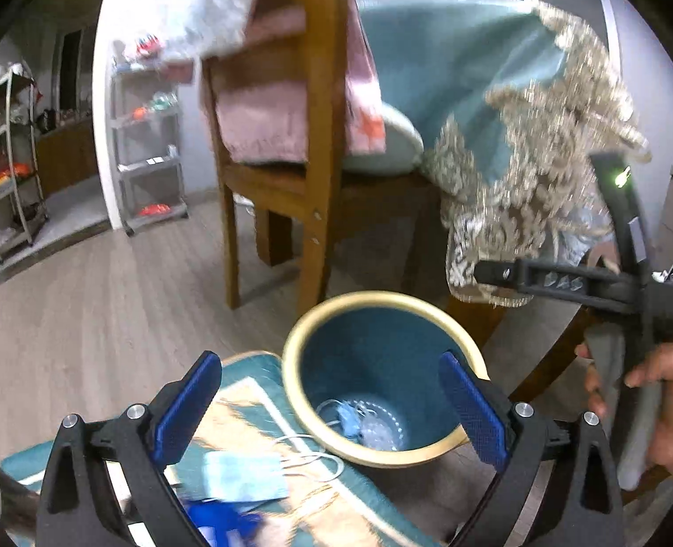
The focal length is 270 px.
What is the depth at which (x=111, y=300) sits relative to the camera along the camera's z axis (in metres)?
0.691

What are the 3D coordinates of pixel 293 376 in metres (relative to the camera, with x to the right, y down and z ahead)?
(-0.048, 0.115, 0.287)

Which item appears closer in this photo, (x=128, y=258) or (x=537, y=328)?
(x=537, y=328)

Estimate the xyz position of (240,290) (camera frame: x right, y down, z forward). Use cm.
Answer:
(-29.9, 5.2, 81.3)

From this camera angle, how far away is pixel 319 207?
0.363 m

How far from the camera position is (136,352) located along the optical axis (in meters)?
0.558

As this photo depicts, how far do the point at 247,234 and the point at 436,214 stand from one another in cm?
81.2

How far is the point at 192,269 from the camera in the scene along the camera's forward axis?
0.877 m

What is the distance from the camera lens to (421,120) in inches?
15.52

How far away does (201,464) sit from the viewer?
0.682ft

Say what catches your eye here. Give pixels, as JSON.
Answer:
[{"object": "rug", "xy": [333, 521]}]

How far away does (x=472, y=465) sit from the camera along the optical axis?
40.6 centimetres

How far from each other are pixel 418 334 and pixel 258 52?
0.502 metres

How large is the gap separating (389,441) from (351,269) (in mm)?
616

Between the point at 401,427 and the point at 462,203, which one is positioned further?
the point at 401,427

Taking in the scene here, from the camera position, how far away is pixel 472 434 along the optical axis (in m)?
0.076

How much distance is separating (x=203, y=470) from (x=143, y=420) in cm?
22.9
